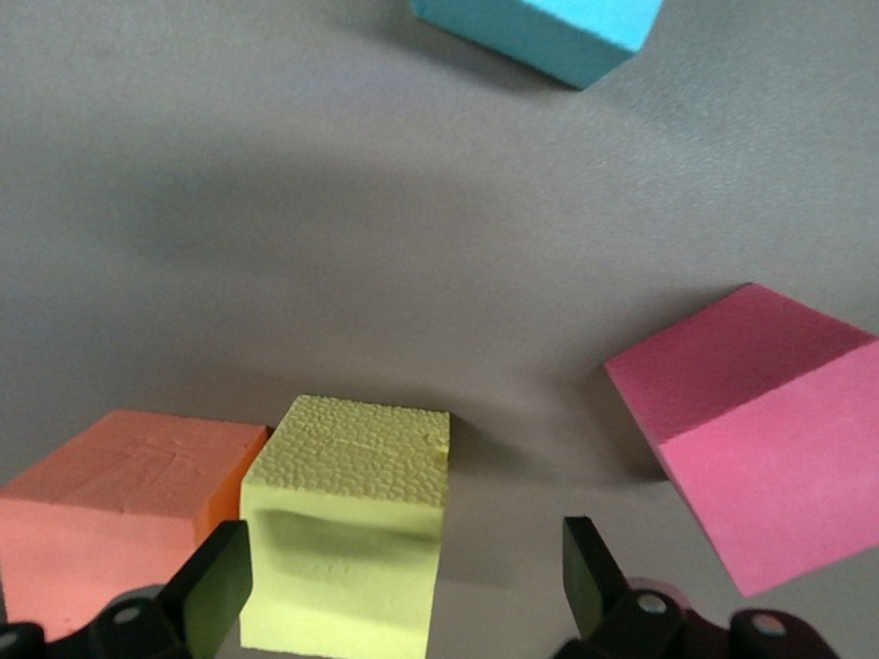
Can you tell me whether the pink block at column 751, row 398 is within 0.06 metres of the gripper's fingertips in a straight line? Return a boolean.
False

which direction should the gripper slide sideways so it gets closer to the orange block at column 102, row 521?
left

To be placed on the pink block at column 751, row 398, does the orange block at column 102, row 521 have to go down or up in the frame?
up

